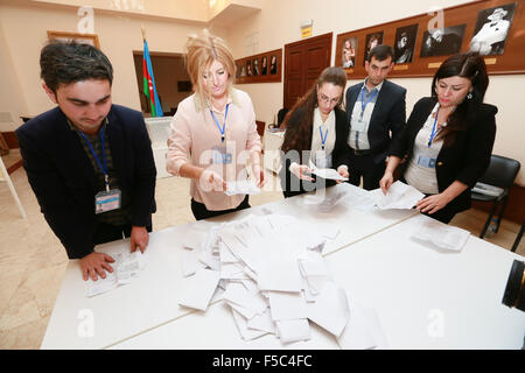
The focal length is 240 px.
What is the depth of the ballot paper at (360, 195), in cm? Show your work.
Edges: (344, 196), (376, 206)
True size ≈ 21.4 cm
Size in pixels = √((376 - 344)² + (206 - 196)²) = 34 px
Depth = focal length · true size / size in pixels = 240 · 21.4 / 34 = 151.1 cm
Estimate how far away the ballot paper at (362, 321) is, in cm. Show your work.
Edges: (337, 341), (386, 341)
True size ≈ 14.6 cm
Size in pixels = 386 - 337 = 49 px
Depth = focal length · true size / size in pixels = 240 · 14.6 / 49 = 71.5 cm
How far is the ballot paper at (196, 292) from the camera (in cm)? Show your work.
Edges: (207, 269), (192, 309)
True size ≈ 15.0 cm
Size in pixels = √((207 - 192)² + (309 - 269)²) = 43 px
Depth = focal length · true size / size in pixels = 240 · 15.0 / 43 = 83.7 cm
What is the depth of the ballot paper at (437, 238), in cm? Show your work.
Edges: (415, 229), (465, 244)
True size ≈ 25.6 cm
Size in pixels = √((465 - 415)² + (244 - 229)²) = 52 px
Depth = focal length · true size / size in pixels = 240 · 25.6 / 52 = 118.2 cm
